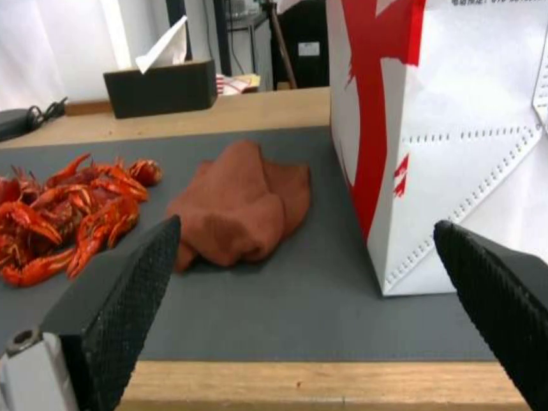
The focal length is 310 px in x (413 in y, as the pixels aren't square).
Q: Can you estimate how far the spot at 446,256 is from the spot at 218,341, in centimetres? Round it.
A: 17 cm
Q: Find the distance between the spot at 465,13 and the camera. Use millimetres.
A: 179 mm
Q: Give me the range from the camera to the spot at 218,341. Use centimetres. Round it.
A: 23 cm
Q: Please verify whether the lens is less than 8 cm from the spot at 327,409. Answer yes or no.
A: No
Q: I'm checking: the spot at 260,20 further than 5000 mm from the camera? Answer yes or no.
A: No
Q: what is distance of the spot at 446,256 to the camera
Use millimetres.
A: 117 mm
